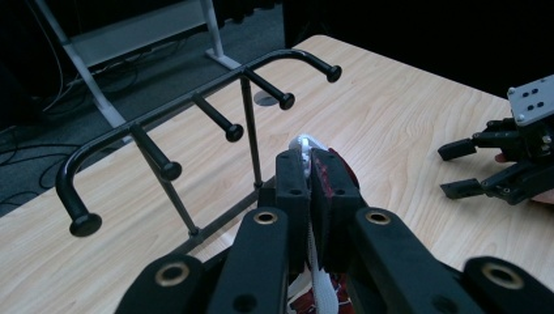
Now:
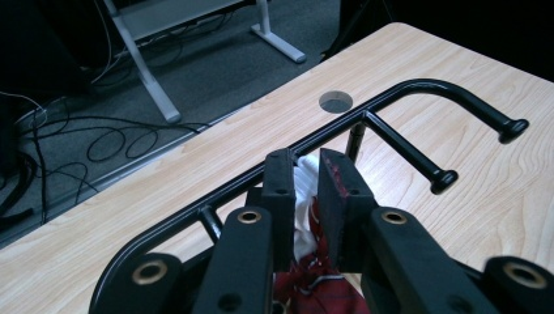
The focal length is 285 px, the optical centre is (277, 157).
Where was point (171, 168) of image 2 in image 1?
[124, 159]
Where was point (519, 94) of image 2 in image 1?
[408, 83]
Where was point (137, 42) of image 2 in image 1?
[91, 69]
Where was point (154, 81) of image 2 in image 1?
[110, 106]
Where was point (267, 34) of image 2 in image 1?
[220, 57]
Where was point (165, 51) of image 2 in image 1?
[120, 77]
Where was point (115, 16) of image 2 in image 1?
[66, 44]
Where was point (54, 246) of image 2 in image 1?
[12, 233]
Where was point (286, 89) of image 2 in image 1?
[226, 91]
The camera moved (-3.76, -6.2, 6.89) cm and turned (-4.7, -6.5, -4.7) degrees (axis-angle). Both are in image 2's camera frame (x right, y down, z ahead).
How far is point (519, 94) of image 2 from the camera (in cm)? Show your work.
Match in image 1: (408, 83)
Lens distortion: small
Corrected for the turn = (408, 83) rotated by (4.7, 6.5, 4.7) degrees = (461, 65)
Parallax in x = 461 − 519 = -58 px
Pixels from centre = 461 − 277 = 184 px
Depth = (focal length × move right − pixels from centre × move ahead) ÷ parallax = (285 × (-3.76) − 184 × 6.89) ÷ (-58) = (-1071.6 − 1267.76) ÷ (-58) = -2339.36 ÷ (-58) = 40.3 cm
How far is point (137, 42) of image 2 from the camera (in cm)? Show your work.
Match in image 1: (91, 69)
Lens distortion: small
Corrected for the turn = (91, 69) rotated by (4.7, 6.5, 4.7) degrees = (138, 36)
Parallax in y = 36 − 42 = -6 px, too small to triangulate
Depth by eye ≈ 175.2 cm
